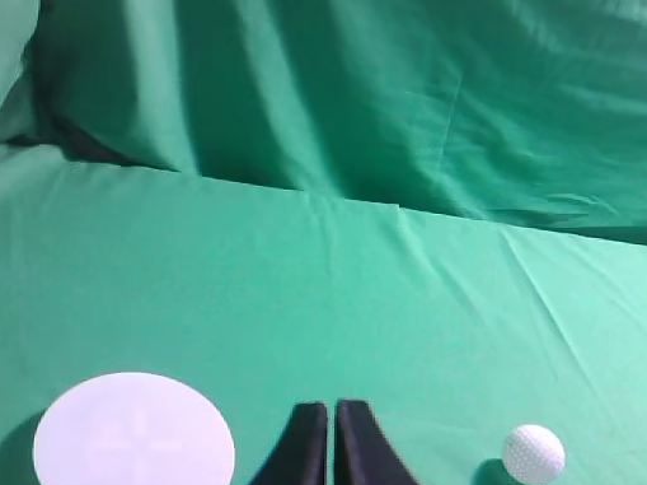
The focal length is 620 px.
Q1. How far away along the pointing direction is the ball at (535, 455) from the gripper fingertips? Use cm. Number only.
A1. 23.9

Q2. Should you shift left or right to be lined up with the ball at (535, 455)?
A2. right

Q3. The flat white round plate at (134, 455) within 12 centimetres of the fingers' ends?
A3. no

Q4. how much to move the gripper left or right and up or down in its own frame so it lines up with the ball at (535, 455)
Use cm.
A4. right: 13.3 and down: 17.6

